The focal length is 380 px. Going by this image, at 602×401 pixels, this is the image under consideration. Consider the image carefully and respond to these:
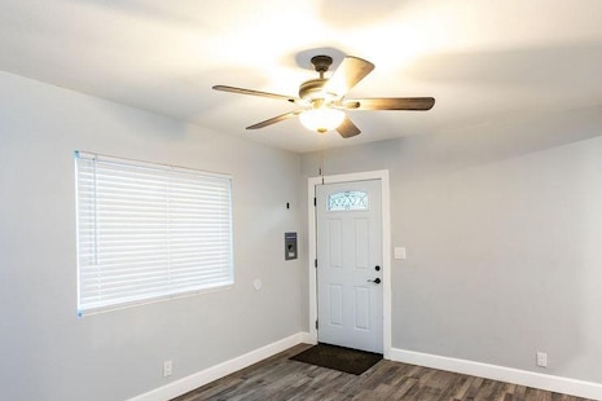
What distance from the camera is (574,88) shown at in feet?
9.07

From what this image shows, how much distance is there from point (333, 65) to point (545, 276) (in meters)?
2.64

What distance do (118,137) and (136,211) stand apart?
59 centimetres

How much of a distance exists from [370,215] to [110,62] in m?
2.94

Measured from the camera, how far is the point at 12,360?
2353 mm

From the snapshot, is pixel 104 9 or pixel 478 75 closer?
pixel 104 9

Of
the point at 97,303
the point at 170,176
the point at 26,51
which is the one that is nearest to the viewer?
the point at 26,51

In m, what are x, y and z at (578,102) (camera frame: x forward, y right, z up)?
(3.07, 2.25, 0.79)

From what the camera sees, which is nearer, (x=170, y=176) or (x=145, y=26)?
(x=145, y=26)

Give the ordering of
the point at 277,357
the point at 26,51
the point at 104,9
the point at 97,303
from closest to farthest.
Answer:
the point at 104,9 → the point at 26,51 → the point at 97,303 → the point at 277,357

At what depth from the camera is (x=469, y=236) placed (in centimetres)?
367

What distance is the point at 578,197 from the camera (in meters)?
3.17

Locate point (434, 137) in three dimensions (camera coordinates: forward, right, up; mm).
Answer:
(3931, 1381, 638)

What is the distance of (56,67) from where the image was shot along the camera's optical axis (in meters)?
2.41

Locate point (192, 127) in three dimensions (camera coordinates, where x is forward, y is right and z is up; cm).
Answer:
(360, -100, 67)

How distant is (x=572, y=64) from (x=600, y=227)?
151cm

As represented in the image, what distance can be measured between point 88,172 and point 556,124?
12.6ft

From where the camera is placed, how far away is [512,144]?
350cm

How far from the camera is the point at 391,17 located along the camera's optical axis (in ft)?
6.05

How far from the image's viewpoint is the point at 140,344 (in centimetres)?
304

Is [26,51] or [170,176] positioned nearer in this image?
[26,51]

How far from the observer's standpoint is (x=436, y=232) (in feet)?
12.7

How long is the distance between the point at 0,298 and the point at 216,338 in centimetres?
183
